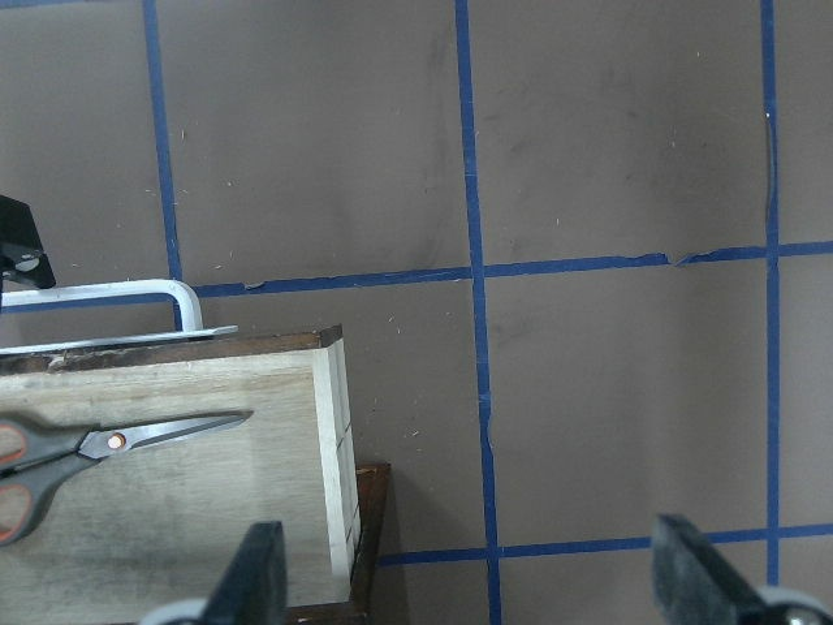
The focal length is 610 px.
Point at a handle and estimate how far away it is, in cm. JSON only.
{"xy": [27, 491], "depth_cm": 36.9}
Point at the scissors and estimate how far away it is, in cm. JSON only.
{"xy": [44, 456], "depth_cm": 36.7}
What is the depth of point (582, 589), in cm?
51.3
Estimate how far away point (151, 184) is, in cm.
48.0
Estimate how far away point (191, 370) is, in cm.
37.4
